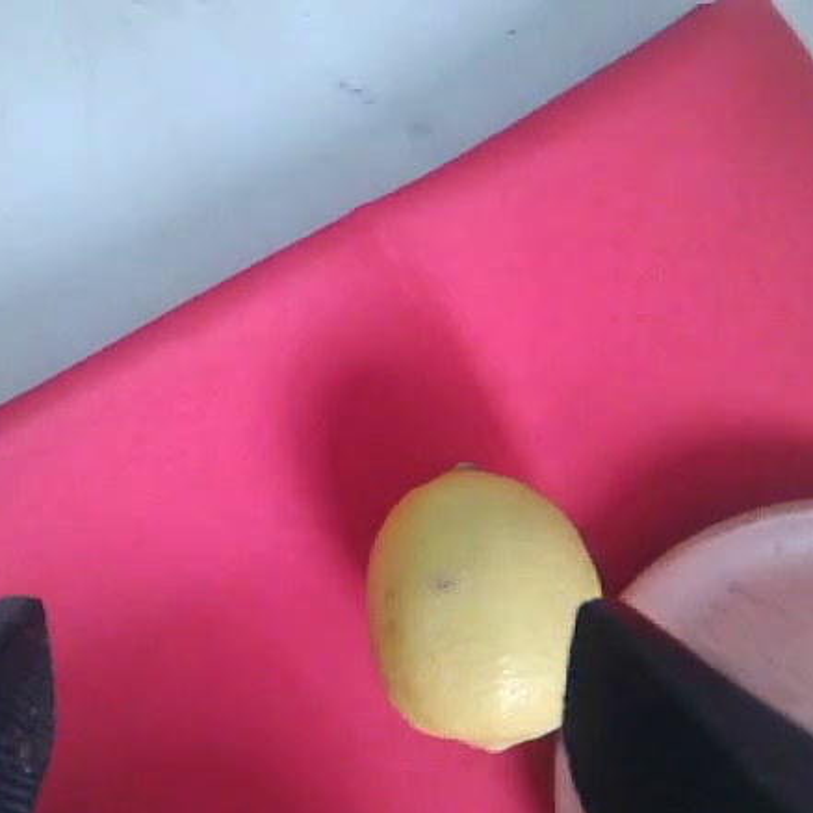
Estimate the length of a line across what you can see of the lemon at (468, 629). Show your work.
True size ≈ 6.2 cm
Edges: (435, 734), (515, 480)
Size in pixels = √((515 - 435)² + (734 - 480)²) = 266 px
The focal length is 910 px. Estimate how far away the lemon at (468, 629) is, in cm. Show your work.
Distance from the camera = focal length · true size / size in pixels = 910 · 6.2 / 266 = 21.2 cm
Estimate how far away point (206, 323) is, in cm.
26.2
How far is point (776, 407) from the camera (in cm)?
25.0
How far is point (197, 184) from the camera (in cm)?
29.0
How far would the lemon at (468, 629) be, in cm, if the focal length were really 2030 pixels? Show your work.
Distance from the camera = focal length · true size / size in pixels = 2030 · 6.2 / 266 = 47.3 cm
